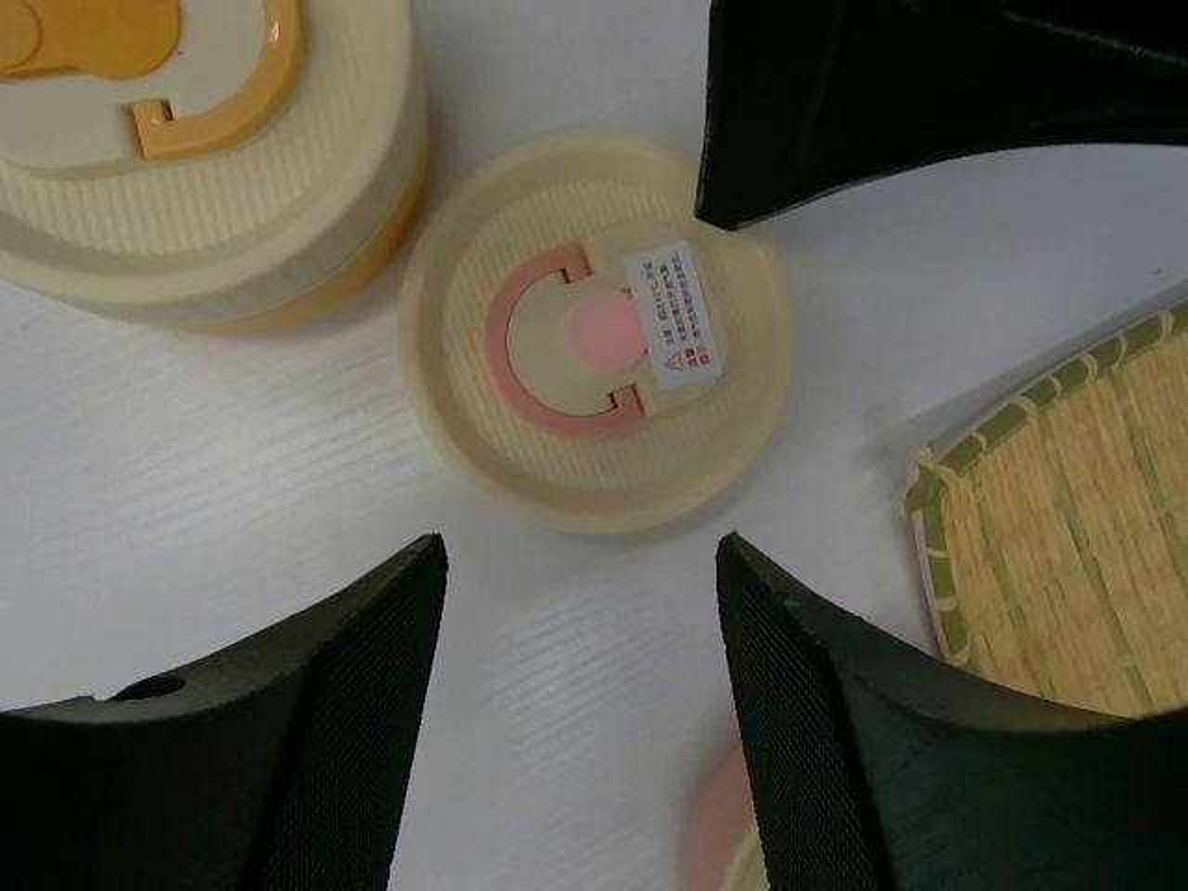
the small white label_width	0.8 inches
the lid near (596, 342) depth (from camera)	8.2 inches
measured distance the lid near (596, 342) to the small white label near (665, 286)	1.0 inches
est. length of the small white label	1.6 inches
